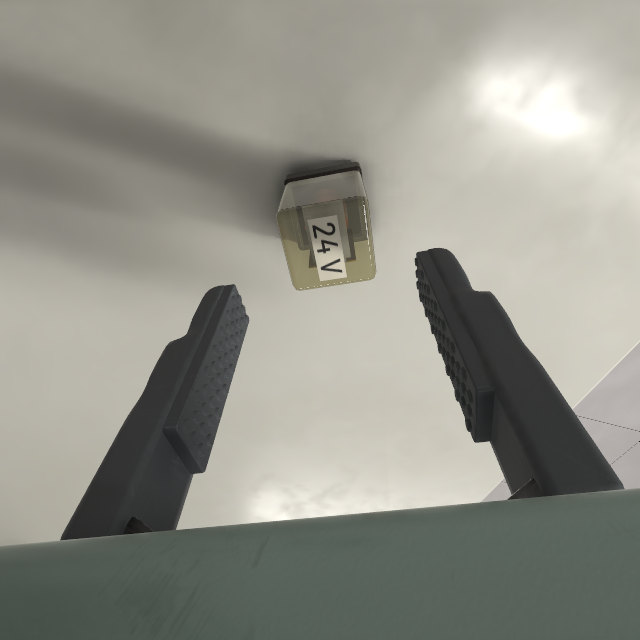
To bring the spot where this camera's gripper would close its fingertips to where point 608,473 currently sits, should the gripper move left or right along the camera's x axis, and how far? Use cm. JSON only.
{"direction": "right", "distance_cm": 3.7}

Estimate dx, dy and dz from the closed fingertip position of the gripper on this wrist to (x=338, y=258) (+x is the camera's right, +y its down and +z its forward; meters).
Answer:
(0.005, -0.010, 0.017)

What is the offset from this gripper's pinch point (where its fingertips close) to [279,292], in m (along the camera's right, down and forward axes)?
(-0.026, -0.001, 0.089)

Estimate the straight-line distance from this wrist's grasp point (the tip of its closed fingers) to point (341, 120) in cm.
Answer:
8.4

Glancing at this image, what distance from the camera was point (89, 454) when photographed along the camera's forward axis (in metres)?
0.313

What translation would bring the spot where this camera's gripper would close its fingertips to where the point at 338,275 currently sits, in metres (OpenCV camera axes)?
(0.005, -0.003, 0.021)

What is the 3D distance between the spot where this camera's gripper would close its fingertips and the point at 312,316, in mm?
99

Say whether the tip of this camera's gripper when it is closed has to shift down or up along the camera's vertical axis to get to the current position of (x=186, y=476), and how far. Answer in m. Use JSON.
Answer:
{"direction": "down", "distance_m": 0.049}

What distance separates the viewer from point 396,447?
30.1cm

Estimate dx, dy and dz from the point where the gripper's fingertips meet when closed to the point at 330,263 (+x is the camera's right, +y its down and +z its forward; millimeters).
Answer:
(2, -8, 18)

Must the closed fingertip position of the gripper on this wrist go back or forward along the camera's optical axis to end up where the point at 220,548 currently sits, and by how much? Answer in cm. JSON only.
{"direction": "back", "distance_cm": 9.4}

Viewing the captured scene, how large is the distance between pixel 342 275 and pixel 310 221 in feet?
0.084

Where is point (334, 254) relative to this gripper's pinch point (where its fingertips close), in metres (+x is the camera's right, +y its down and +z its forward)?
(0.003, -0.011, 0.016)

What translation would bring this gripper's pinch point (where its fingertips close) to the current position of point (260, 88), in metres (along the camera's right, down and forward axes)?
(-0.028, -0.085, 0.032)

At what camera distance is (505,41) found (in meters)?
0.155

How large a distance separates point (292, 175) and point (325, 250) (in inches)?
2.10

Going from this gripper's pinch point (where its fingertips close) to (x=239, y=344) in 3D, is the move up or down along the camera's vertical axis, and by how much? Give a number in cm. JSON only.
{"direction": "down", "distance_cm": 2.2}

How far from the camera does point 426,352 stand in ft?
0.810

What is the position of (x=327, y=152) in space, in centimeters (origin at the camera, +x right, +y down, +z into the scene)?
(0.3, -7.8, 18.0)
